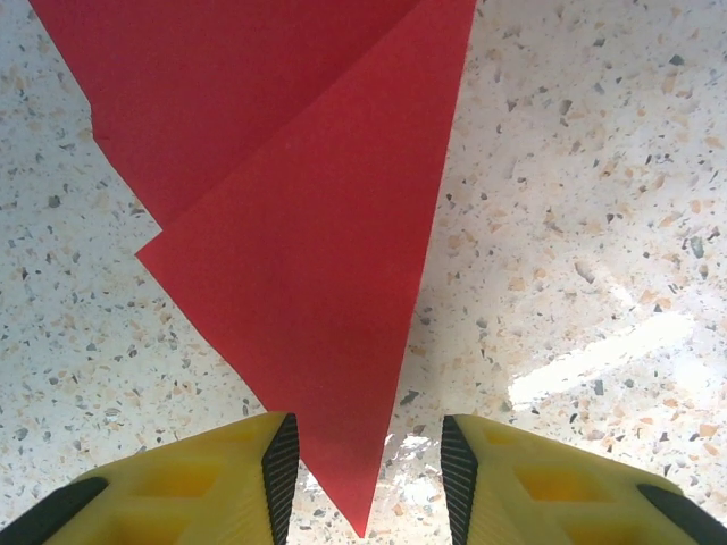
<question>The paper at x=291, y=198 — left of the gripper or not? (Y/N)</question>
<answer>Y.</answer>
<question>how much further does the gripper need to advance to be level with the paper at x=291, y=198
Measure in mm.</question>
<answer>Roughly 43 millimetres.</answer>
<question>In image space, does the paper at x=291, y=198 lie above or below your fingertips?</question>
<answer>Above.</answer>
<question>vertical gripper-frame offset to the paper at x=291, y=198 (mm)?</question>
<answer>Up: 38 millimetres.</answer>
